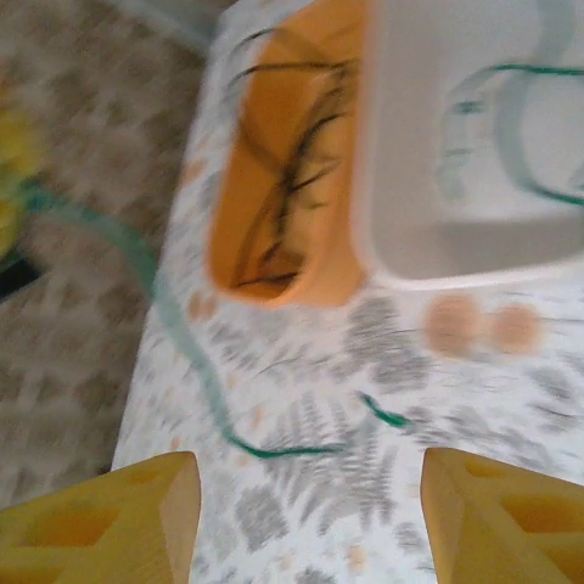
Q1. Seen from the wrist camera, is moving the orange tray at (281, 250) toward the white tray at (451, 213) a move to the right or to the left?
Options: right | left
A1. right

Q2. Thinking about the orange tray at (281, 250), would the white tray at (451, 213) need to go farther away from the camera or closer to the camera to end up in the same spot?
Options: farther | closer
A2. farther

